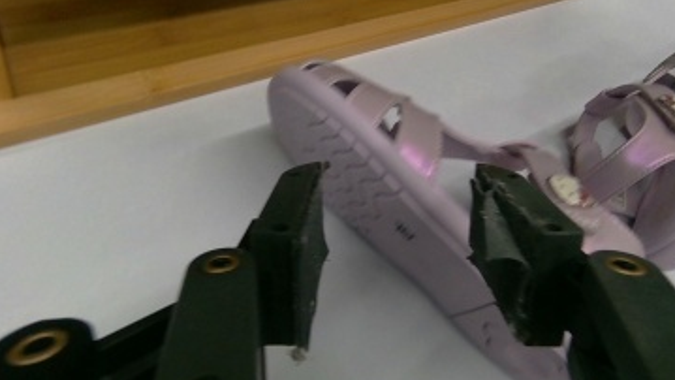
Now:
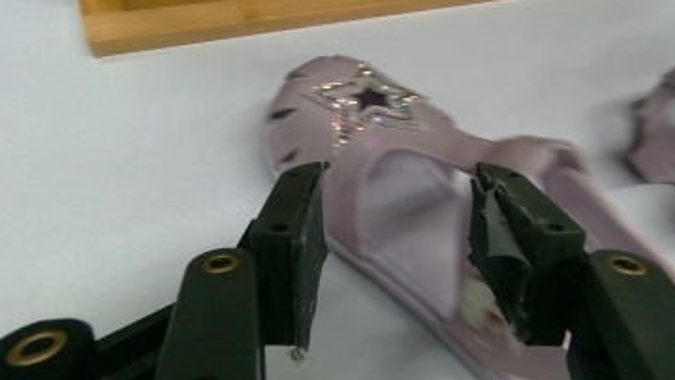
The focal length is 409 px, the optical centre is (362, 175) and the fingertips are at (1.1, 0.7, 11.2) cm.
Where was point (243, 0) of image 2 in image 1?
[150, 71]
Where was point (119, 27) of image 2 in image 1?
[5, 118]
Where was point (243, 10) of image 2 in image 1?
[149, 82]
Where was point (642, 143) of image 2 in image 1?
[576, 173]
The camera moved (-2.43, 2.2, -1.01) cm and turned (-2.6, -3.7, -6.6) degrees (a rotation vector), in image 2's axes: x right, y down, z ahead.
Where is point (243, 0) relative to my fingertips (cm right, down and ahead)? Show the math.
Same point in image 1: (150, 71)
Lens distortion: small
With the camera's turn undone = (150, 71) rotated by (2.6, 3.7, 6.6) degrees = (194, 33)
Disparity in x = 194 - 243 = -49 px
Pixels from centre = 194 - 362 = -168 px
Depth = (focal length · move right - pixels from centre · move ahead) / disparity = (409 · (-2.43) - (-168) · (-1.01)) / (-49) = (-993.87 - 169.68) / (-49) = -1163.55 / (-49) = 23.7 cm
Right of the camera = (x - centre x) · depth / focal length = (243 - 362) · 23.7 / 409 = -6.9 cm
Down from the camera = (y - centre y) · depth / focal length = (0 - 175) · 23.7 / 409 = -10.1 cm
Offset = (right, down, depth) - fingertips = (-6.9, -10.1, 23.7) - (1.1, 0.7, 11.2) = (-8.0, -10.8, 12.5) cm
Between the fingers? no
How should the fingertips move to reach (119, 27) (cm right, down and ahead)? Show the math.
Same point in image 1: (5, 118)
Lens distortion: small
With the camera's turn undone = (5, 118) rotated by (2.6, 3.7, 6.6) degrees = (55, 65)
Disparity in x = 55 - 119 = -64 px
Pixels from centre = 55 - 362 = -307 px
Depth = (focal length · move right - pixels from centre · move ahead) / disparity = (409 · (-2.43) - (-307) · (-1.01)) / (-64) = (-993.87 - 310.07) / (-64) = -1303.94 / (-64) = 20.4 cm
Right of the camera ≈ -12.3 cm
Down from the camera ≈ -7.5 cm
Offset = (right, down, depth) - fingertips = (-12.3, -7.5, 20.4) - (1.1, 0.7, 11.2) = (-13.4, -8.2, 9.2) cm
Between the fingers? no
